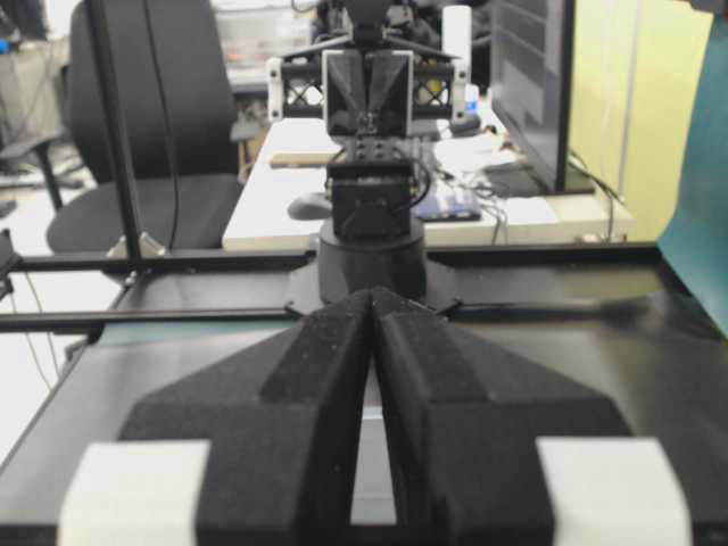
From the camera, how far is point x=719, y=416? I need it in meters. about 0.627m
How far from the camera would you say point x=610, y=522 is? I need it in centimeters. about 7.0cm
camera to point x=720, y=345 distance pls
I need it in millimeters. about 719mm
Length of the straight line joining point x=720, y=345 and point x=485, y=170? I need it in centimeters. about 69.1cm
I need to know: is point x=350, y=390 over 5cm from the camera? yes
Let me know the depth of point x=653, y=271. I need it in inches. about 34.4in
